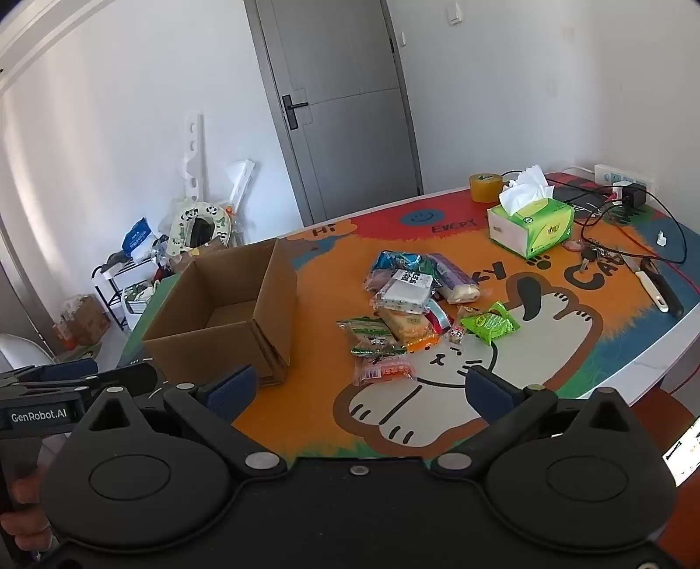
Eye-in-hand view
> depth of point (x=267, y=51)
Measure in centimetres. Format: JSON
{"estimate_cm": 151}
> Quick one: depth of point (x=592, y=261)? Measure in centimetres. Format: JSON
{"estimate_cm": 41}
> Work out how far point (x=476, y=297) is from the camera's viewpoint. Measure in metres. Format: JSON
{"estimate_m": 0.40}
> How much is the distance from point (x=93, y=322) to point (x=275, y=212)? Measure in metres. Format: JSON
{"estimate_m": 1.69}
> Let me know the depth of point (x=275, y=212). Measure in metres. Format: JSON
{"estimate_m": 2.04}
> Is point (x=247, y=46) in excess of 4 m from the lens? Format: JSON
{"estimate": false}
